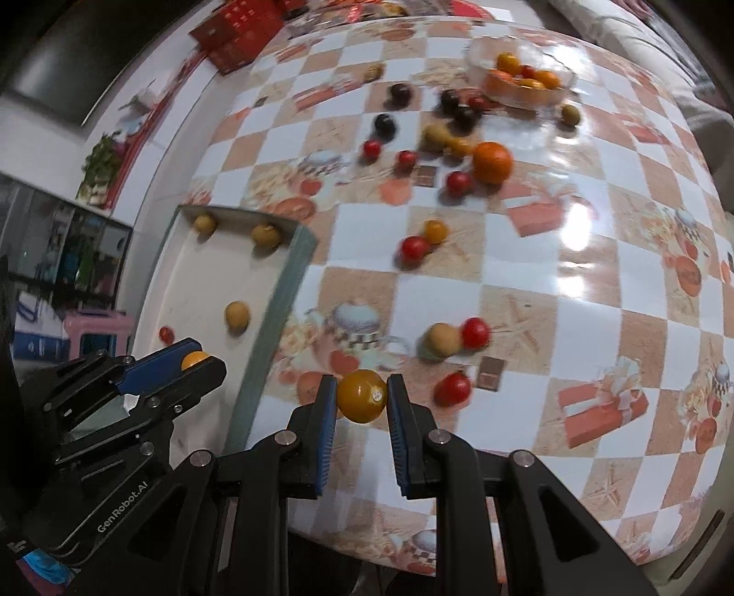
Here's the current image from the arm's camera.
- Of the tan fruit near (442, 339) and the yellow fruit near (194, 359), which lies nearer to the camera?
(a) the yellow fruit (b) the tan fruit
- a
- What distance separates the red tomato near (476, 332) from the camera?
(a) 38.2 cm (b) 8.8 cm (c) 18.4 cm
- c
- Which of the surface at (361, 254) and the chequered tablecloth near (550, 274) is at the front, depth-wise?
(a) the surface at (361, 254) (b) the chequered tablecloth near (550, 274)
- b
- Which of the surface at (305, 276) and the surface at (181, 225) is at the greater distance from the camera?
(a) the surface at (181, 225) (b) the surface at (305, 276)
- a
- i need the depth for the surface at (514, 223)
(a) 72.2 cm (b) 20.1 cm (c) 38.1 cm
- b
